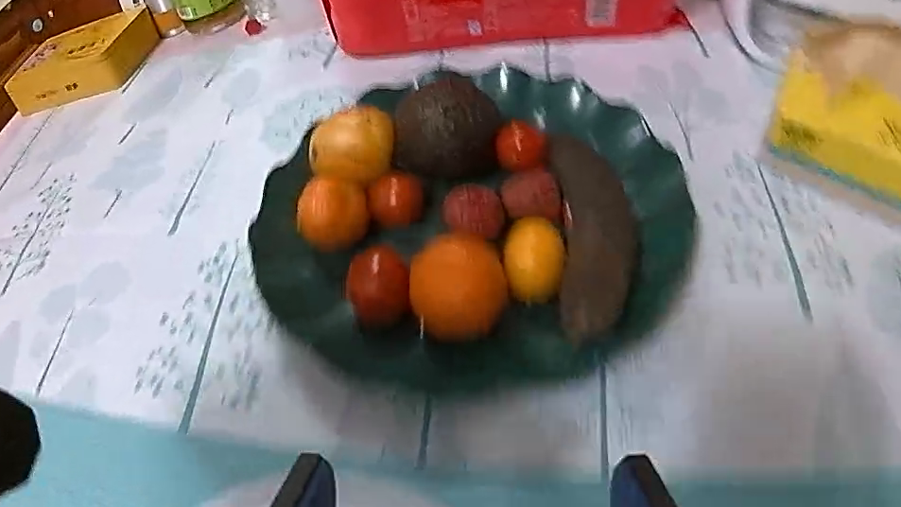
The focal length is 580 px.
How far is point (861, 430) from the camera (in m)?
0.23
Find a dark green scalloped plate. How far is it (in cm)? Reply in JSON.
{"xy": [299, 280], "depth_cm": 29.6}
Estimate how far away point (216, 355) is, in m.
0.29
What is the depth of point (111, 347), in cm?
30.3
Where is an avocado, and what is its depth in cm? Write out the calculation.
Position in the image: (446, 122)
Edges: (395, 127), (499, 127)
Apparent size = 499 - 395 = 104 px
Real size: about 5.7 cm
Depth = focal length * real size / apparent size = 580 * 5.7 / 104 = 31.8 cm
